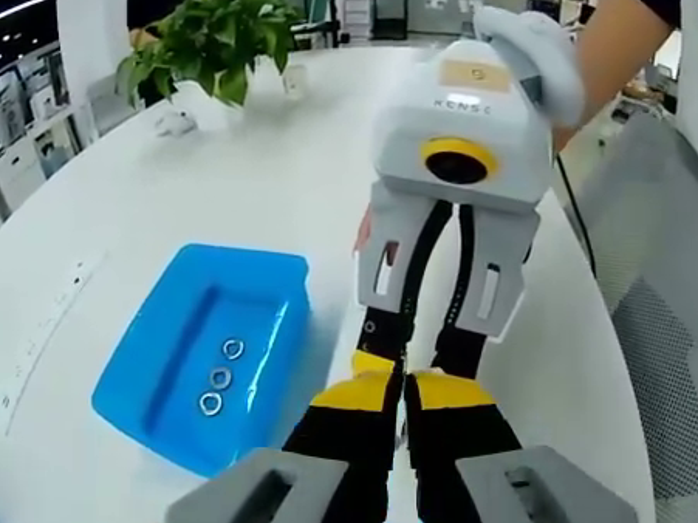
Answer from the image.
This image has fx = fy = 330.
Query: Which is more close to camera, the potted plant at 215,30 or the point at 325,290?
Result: Comparing the potted plant at 215,30 and the point at 325,290, the smaller distance from the camera belongs to the point at 325,290.
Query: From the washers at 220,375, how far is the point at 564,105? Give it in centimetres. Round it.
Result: distance from the washers at 220,375 to the point at 564,105 is roughly 27 centimetres
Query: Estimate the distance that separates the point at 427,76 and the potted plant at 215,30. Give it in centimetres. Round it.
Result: The estimated distance from the potted plant at 215,30 to the point at 427,76 is 52 centimetres.
